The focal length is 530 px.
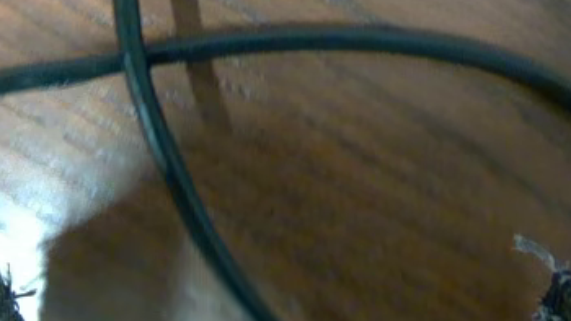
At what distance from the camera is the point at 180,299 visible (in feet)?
0.353

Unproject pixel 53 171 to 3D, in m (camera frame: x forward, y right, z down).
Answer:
(0.106, -0.047, 0.002)

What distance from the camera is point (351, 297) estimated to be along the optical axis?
10.9 centimetres

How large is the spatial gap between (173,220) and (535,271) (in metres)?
0.073

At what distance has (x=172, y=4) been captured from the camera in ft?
0.341

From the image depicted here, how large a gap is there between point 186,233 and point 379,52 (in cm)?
5.3

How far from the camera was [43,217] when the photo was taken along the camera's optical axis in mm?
106

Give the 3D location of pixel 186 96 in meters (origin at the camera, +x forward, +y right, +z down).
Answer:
(0.105, -0.020, -0.013)

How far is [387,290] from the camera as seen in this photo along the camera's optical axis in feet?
0.356

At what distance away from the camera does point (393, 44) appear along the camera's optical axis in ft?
0.341

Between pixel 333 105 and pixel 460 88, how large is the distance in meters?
0.026

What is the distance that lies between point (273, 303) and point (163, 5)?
0.210ft

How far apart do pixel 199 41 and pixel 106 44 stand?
1.9cm

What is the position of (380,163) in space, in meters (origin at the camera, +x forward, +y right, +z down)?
(0.107, 0.019, 0.001)

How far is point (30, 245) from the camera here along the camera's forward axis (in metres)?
0.106

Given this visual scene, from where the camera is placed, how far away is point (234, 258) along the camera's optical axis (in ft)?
0.353

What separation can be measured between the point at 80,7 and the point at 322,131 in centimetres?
5.5

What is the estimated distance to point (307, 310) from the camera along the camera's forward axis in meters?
0.108
